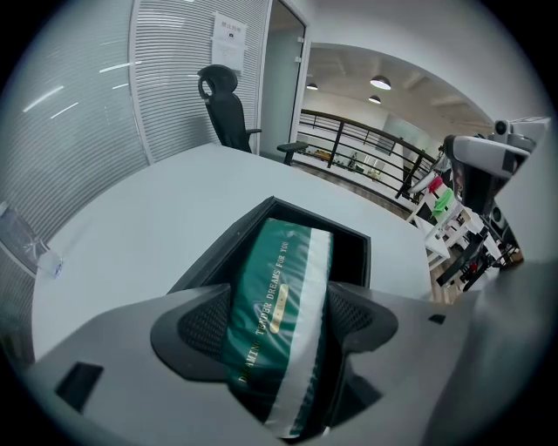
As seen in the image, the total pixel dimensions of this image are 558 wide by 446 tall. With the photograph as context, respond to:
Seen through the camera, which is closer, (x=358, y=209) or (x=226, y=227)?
(x=226, y=227)

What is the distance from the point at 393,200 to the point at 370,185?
0.49 meters

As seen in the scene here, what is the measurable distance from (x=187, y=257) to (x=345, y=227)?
0.762 feet

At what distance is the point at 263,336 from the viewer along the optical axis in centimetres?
7.0

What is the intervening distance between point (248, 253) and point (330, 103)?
400.8 centimetres

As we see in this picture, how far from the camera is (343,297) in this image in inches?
2.73

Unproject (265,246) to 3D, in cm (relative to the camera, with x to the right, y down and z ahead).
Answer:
(-1.0, 2.2, 11.2)

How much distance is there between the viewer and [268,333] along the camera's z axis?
0.07 metres

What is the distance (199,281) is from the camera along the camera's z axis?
84mm

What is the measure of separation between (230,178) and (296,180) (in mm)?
193

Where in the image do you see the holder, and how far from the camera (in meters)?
[346, 246], 0.135 meters

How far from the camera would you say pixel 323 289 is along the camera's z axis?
9.3cm

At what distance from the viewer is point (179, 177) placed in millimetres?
351

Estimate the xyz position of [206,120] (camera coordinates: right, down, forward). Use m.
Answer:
(-0.526, -0.745, 0.756)

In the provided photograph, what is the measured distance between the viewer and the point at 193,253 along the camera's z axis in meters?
0.19

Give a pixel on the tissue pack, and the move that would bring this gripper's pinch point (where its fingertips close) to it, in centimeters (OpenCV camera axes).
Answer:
(277,295), offset (-0.8, -0.1, -2.6)

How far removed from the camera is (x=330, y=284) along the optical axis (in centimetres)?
10.0

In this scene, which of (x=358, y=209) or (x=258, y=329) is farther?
(x=358, y=209)

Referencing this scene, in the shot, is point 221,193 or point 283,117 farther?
point 283,117
